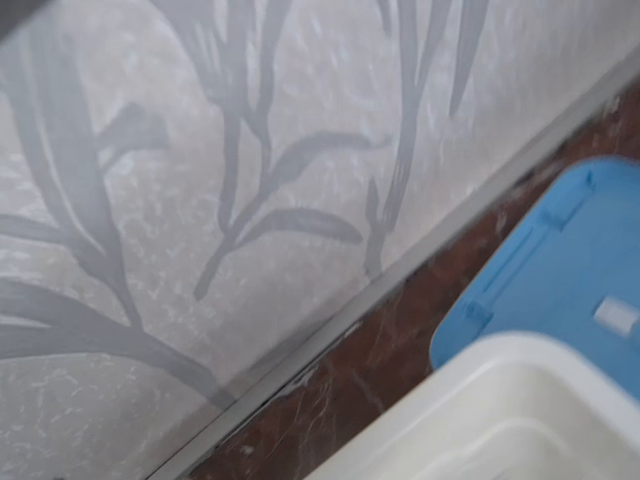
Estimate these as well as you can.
Say the depth of the spot at 193,53.
~28.5cm

depth of the spot at 298,116
~35.1cm

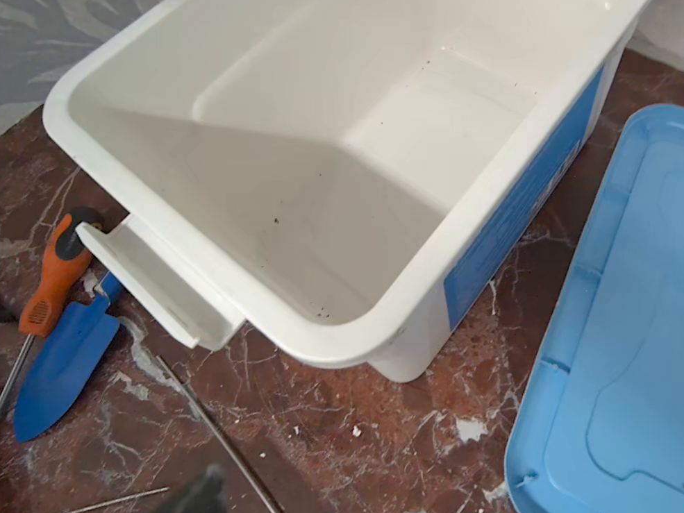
Say the depth of the spot at 96,382.
~41.4cm

depth of the spot at 548,29
~34.8cm

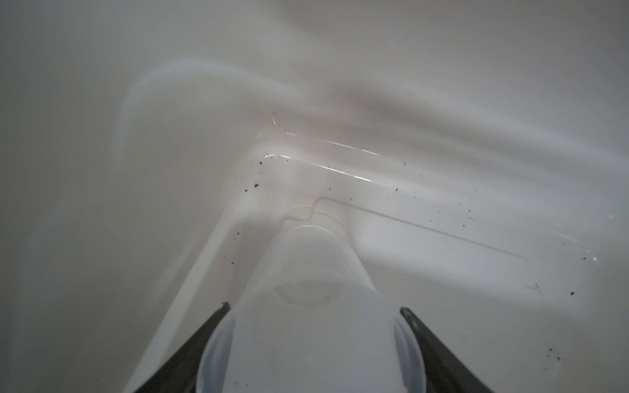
Say the depth of the spot at 111,63.
~15.1cm

depth of the spot at 365,160
~16.0cm

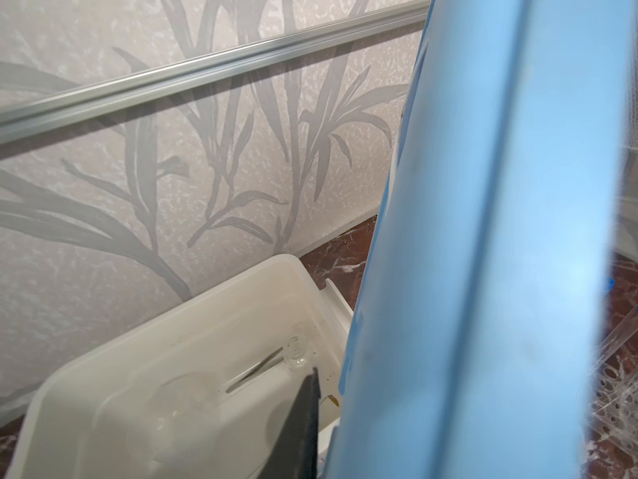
Say the depth of the spot at 22,56.
~34.6cm

depth of the spot at 327,386
~42.2cm

